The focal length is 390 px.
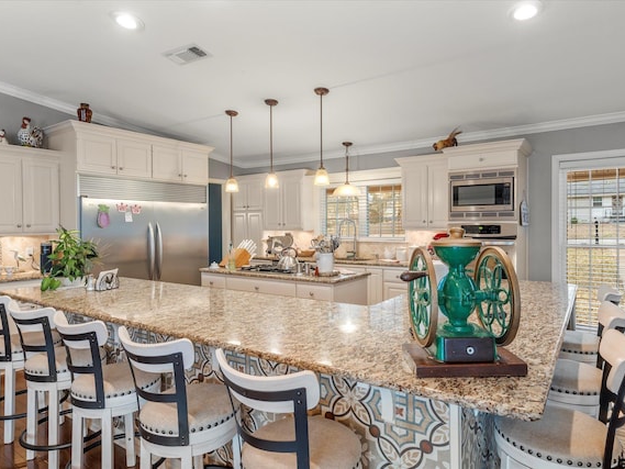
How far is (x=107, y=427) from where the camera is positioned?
1.86 meters

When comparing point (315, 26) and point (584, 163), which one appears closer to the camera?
point (315, 26)

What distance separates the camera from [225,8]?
8.20 ft

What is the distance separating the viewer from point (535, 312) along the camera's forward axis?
81.1 inches

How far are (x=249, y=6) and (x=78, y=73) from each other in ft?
7.37

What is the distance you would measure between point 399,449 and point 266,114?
3.93m

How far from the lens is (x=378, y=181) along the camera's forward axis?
584 cm

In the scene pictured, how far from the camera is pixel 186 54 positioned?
3146mm

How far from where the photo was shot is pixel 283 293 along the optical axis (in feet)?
12.8

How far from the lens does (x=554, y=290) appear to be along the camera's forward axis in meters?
2.77

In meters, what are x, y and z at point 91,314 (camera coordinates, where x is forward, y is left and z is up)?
(2.13, 1.20, -0.43)

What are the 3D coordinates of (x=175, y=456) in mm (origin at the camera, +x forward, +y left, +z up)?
(1474, 517, -836)

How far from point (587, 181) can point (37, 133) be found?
6.18 m

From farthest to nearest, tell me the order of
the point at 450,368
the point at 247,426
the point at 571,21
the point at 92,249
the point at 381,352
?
the point at 92,249 > the point at 571,21 > the point at 247,426 > the point at 381,352 > the point at 450,368

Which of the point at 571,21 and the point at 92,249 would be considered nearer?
the point at 571,21

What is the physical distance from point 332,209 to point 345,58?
3.34 m

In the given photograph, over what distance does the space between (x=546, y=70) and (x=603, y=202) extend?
2.00 m

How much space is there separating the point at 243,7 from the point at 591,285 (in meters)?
4.57

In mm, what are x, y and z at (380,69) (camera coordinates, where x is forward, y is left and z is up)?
(3269, -577, 1394)

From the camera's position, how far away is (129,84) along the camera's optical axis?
3.87m

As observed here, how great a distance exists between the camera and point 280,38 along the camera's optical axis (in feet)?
9.33

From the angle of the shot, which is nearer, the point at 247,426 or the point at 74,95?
the point at 247,426

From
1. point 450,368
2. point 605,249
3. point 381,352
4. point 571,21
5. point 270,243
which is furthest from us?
point 270,243
